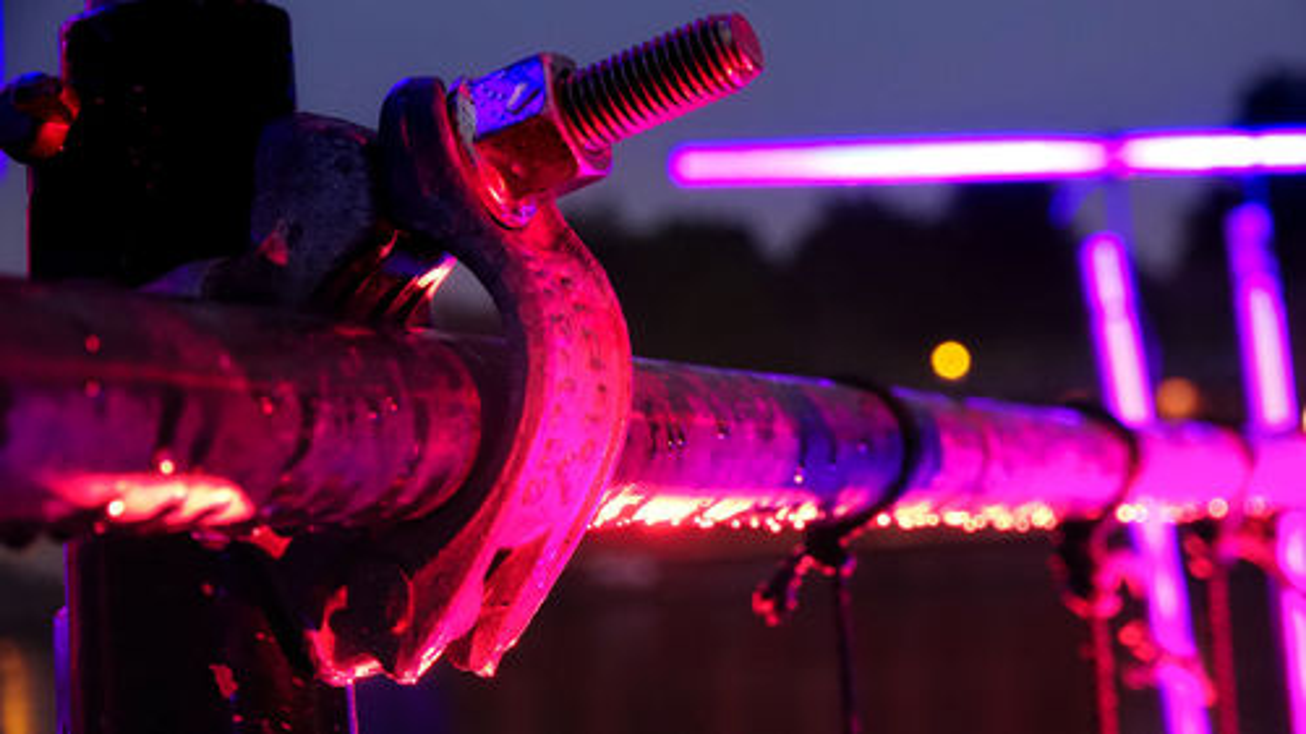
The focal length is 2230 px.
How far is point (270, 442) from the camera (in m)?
0.387
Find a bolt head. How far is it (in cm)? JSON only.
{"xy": [531, 131], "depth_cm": 40.5}
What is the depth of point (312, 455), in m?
0.391
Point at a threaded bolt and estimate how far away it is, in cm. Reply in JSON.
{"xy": [659, 79], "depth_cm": 40.5}
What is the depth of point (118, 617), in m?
0.431
